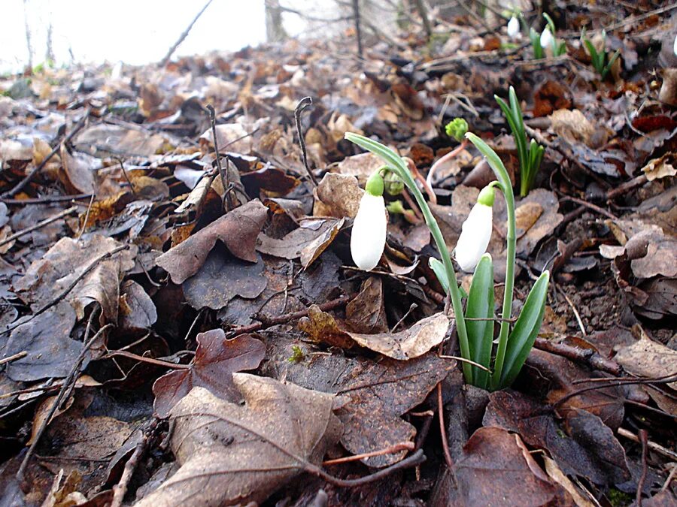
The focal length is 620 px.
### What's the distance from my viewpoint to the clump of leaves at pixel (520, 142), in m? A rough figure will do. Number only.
0.42

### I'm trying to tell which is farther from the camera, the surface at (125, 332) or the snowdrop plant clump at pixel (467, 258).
surface at (125, 332)

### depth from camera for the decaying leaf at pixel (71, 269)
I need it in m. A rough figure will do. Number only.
0.33

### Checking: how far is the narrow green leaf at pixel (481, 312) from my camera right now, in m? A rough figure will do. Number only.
0.27

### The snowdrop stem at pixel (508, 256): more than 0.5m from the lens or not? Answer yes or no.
no

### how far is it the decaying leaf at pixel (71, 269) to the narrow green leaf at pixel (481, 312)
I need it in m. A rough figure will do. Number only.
0.21

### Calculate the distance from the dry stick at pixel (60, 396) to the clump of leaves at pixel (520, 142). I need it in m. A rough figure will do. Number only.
0.32

